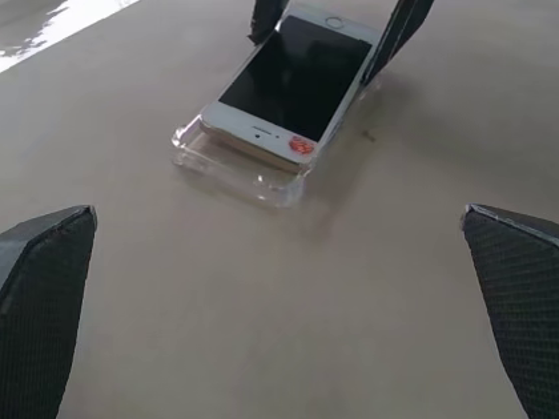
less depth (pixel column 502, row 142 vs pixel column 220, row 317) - Pixel column 220, row 317.
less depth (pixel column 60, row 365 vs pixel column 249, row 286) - Pixel column 60, row 365.
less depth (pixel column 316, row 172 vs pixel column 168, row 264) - Pixel column 168, row 264.
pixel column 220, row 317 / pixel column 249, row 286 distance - 1.6 cm.
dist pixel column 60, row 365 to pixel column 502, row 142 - 23.3 cm.
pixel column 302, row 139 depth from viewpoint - 23.1 cm.
